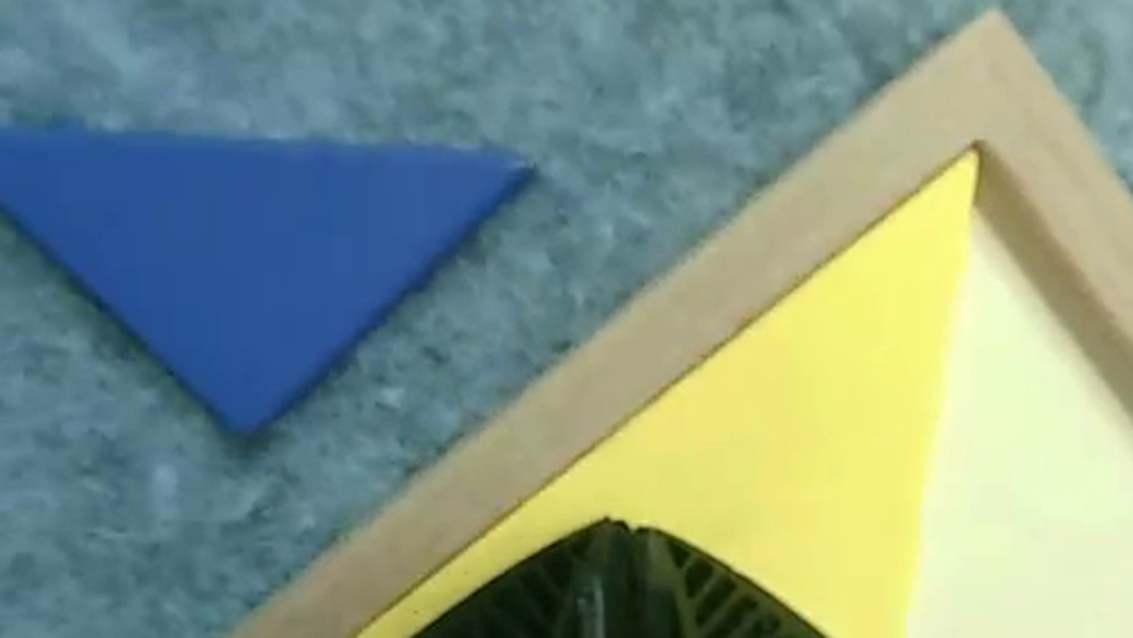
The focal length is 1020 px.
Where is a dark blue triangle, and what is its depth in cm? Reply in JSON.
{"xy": [247, 256], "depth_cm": 11.3}
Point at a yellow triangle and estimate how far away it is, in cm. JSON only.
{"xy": [781, 458], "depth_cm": 12.0}
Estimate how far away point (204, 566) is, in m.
0.132
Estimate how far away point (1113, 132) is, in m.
0.120
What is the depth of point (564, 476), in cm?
12.1
